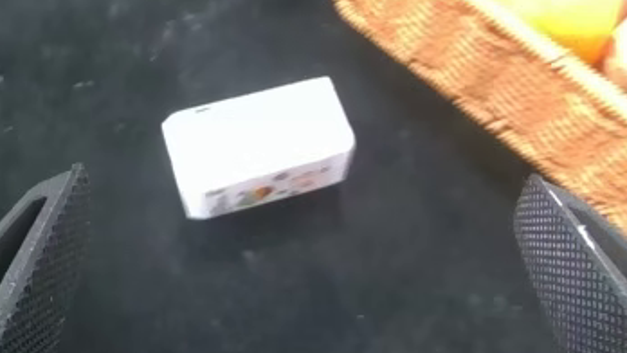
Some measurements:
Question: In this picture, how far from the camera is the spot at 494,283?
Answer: It's roughly 29.6 centimetres from the lens.

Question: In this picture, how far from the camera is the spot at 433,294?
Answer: It's roughly 28.9 centimetres from the lens.

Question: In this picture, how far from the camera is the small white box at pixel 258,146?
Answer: It's roughly 26.9 centimetres from the lens.

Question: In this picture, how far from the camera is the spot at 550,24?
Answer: It's roughly 29.0 centimetres from the lens.

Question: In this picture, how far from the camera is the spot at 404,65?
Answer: It's roughly 35.0 centimetres from the lens.

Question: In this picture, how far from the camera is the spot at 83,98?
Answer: It's roughly 31.0 centimetres from the lens.

